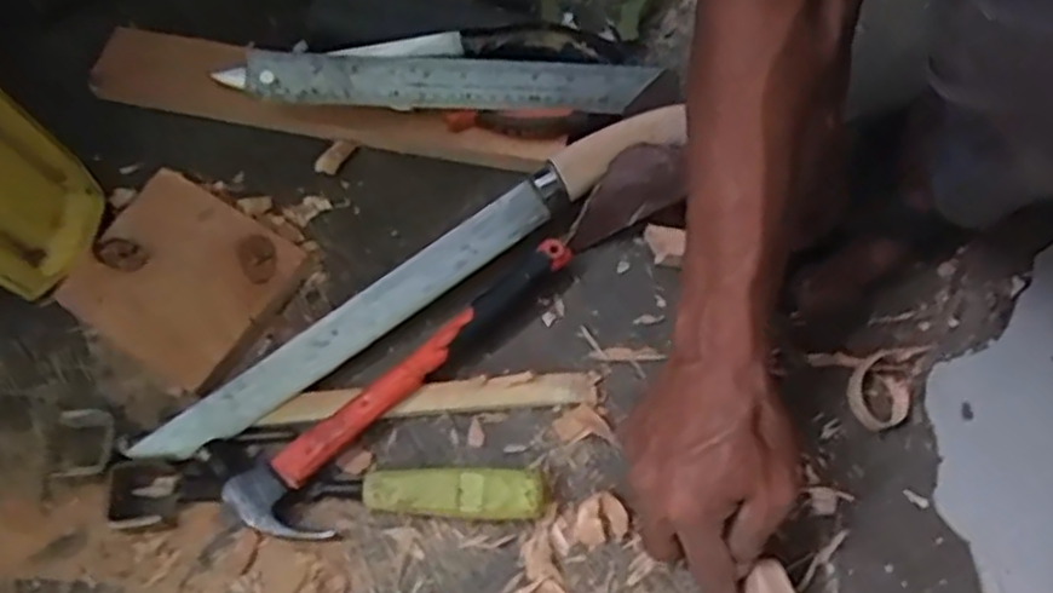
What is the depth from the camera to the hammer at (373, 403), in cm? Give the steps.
Opposite edges: (234, 511), (570, 257)
Actual span across the view ≈ 27.1 cm
Apparent span = √((570 − 234)² + (511 − 257)²) = 421 px
Focal length ≈ 800 px
Distance from the camera = focal length × actual span / apparent span = 800 × 27.1 / 421 = 51.5 cm
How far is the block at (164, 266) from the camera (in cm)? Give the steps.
Opposite edges: (109, 226), (258, 336)
Actual span across the view ≈ 12.6 cm
Apparent span = √((258 − 109)² + (336 − 226)²) = 185 px
Distance from the camera = focal length × actual span / apparent span = 800 × 12.6 / 185 = 54.5 cm
